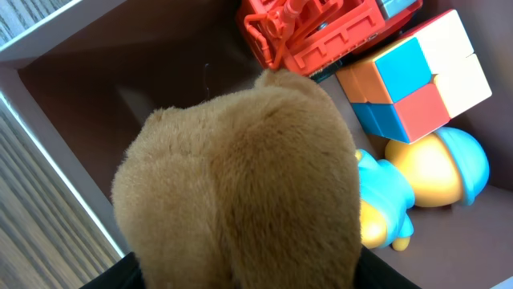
Operator: is the tan rounded toy at (236, 196) closer to the camera than the yellow-and-blue duck toy at (431, 173) or farther? one word please
Robot: Closer
Operator: The yellow-and-blue duck toy at (431, 173) is the target. Which way does the tan rounded toy at (236, 196) have to move in the image to reach it, right or left?
Robot: Right
Operator: Given that the colored cube at (460, 83) won't move, must the tan rounded toy at (236, 196) go left or right to reach it?
Robot: Right
Operator: Measured from the colored cube at (460, 83), is the yellow-and-blue duck toy at (431, 173) up or down in the camera frame?
Robot: Down
